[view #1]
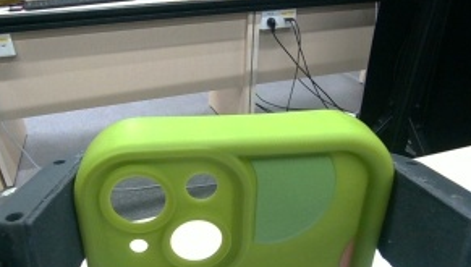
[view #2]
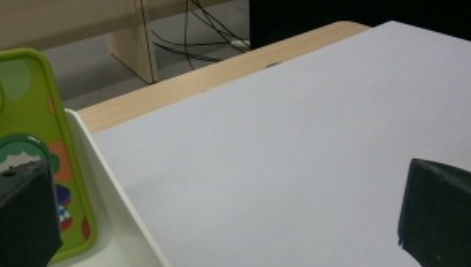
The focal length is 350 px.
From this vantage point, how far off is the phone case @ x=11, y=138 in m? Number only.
0.222

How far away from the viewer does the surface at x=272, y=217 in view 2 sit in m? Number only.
0.286

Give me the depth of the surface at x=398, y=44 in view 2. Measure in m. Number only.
0.572

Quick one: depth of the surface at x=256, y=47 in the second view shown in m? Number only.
1.604

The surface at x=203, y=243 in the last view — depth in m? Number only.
0.264

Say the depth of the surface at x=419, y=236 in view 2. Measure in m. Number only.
0.089

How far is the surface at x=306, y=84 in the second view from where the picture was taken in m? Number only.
0.470

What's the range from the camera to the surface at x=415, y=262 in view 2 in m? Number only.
0.256

